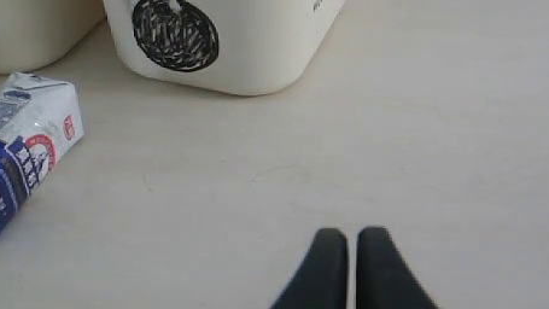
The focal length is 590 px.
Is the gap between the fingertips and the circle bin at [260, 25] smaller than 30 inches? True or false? true
